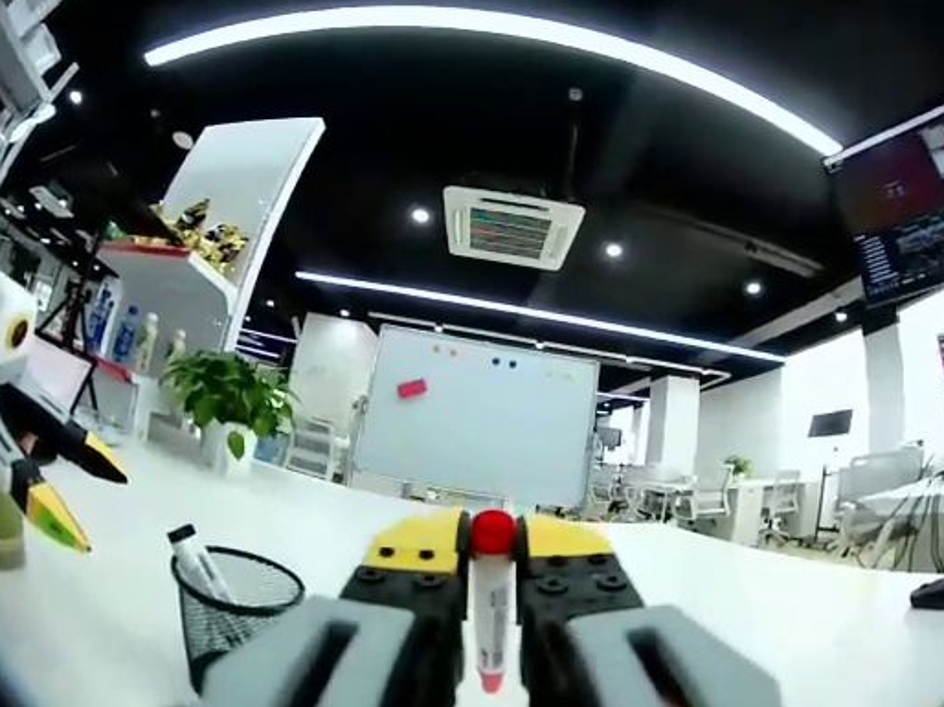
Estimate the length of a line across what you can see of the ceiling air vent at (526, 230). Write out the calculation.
Actual size ~ 90.8 cm
Edges: (448, 218), (571, 238)
Size in pixels = sqrt((571 - 448)**2 + (238 - 218)**2) = 125 px
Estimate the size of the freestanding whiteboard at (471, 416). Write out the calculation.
Actual size ~ 87.0 cm
Edges: (370, 398), (592, 438)
Size in pixels = sqrt((592 - 370)**2 + (438 - 398)**2) = 226 px
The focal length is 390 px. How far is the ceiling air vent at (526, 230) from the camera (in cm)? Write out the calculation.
Distance from the camera = focal length * actual size / size in pixels = 390 * 90.8 / 125 = 283.3 cm
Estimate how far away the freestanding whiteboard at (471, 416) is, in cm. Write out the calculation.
Distance from the camera = focal length * actual size / size in pixels = 390 * 87.0 / 226 = 150.1 cm
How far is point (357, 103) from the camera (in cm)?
240.3
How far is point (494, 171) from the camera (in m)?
2.994
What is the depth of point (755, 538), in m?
3.098
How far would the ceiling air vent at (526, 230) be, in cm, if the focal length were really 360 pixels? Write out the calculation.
Distance from the camera = focal length * actual size / size in pixels = 360 * 90.8 / 125 = 261.5 cm
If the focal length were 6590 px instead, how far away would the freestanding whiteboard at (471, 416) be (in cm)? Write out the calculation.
Distance from the camera = focal length * actual size / size in pixels = 6590 * 87.0 / 226 = 2536.9 cm
